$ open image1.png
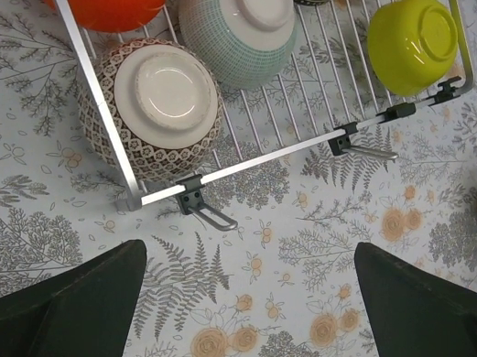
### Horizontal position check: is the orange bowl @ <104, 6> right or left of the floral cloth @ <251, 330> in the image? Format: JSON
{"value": "left"}

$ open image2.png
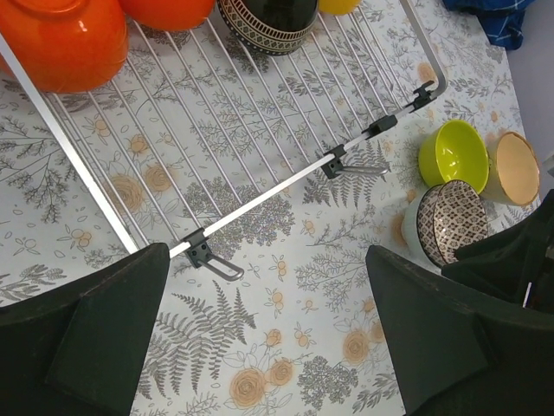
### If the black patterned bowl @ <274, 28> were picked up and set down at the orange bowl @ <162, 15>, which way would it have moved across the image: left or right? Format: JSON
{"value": "left"}

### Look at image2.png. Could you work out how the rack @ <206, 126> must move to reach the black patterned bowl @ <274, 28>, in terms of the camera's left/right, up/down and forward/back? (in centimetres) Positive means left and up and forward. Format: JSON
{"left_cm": -7.4, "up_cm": 8.7, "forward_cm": -4.0}

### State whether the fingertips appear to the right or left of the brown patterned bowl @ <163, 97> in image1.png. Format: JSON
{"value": "right"}

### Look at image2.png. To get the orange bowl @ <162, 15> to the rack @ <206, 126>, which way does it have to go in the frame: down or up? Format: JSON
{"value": "down"}

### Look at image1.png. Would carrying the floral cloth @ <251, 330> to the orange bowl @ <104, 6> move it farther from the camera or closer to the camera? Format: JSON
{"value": "closer"}

